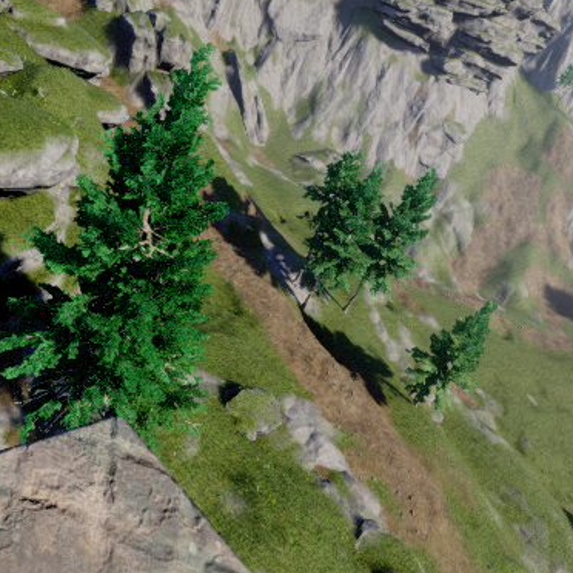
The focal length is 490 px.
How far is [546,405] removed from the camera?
57544mm

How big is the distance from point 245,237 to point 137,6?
91.4 ft

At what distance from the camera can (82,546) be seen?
141 cm

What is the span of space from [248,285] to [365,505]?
54.5 ft

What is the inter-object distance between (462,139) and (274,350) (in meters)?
59.5

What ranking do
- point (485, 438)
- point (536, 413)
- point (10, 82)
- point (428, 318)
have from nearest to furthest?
point (10, 82) < point (485, 438) < point (536, 413) < point (428, 318)

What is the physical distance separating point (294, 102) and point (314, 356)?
50.8m

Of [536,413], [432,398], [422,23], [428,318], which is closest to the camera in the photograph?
[432,398]

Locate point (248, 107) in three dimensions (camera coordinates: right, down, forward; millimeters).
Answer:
(-5367, -25463, 66357)

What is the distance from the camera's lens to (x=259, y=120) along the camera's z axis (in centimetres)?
6774

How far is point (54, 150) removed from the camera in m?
18.8

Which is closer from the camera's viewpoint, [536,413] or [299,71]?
[536,413]

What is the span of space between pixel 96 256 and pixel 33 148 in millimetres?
10114

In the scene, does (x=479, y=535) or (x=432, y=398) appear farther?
(x=432, y=398)

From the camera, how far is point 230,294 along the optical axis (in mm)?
37171

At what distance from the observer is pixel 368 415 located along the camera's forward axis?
3552 centimetres

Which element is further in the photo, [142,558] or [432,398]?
[432,398]

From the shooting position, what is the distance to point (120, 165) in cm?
1047

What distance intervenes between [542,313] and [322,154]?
38.6 meters

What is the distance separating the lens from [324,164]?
7155 centimetres

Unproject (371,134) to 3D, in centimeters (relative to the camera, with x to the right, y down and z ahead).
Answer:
(1317, -2401, 7609)

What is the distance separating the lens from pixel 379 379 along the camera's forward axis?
41032 millimetres

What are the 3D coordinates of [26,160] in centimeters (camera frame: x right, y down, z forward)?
(-1019, -491, 1783)
